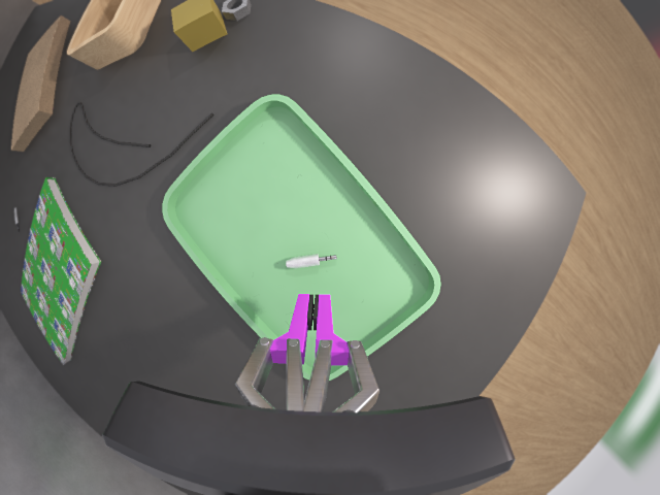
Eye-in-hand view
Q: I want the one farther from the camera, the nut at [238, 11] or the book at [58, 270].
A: the book
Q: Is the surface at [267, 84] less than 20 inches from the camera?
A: yes
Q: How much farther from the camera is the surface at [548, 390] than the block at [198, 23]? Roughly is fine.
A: 35 inches
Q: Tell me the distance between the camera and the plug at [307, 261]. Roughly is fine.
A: 8 inches
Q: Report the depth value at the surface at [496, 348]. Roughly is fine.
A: 8 inches
